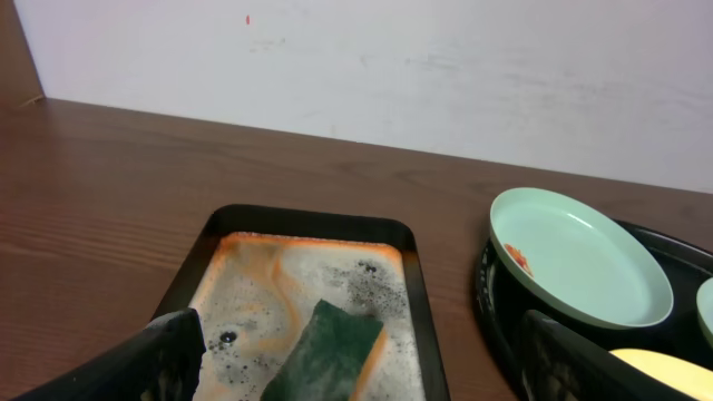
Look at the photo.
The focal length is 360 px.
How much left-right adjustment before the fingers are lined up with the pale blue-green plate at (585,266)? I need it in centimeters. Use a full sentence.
The lateral move that lines the hand up with the pale blue-green plate at (585,266) is 23.6 cm right.
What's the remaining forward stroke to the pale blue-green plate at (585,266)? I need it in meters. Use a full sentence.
Along where the gripper points, the separation between its tips and the pale blue-green plate at (585,266) is 0.236 m.
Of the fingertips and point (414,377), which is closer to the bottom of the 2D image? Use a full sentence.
Point (414,377) is nearer the bottom of the 2D image than the fingertips.
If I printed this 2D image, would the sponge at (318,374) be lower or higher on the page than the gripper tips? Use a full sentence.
The sponge at (318,374) is lower in the 2D image.
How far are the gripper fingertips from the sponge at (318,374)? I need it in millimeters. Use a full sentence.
The straight-line distance between the gripper tips and the sponge at (318,374) is 148 mm.
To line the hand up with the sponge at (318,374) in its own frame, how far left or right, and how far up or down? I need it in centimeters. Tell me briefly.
Shift 2.5 cm left and 12.1 cm down.
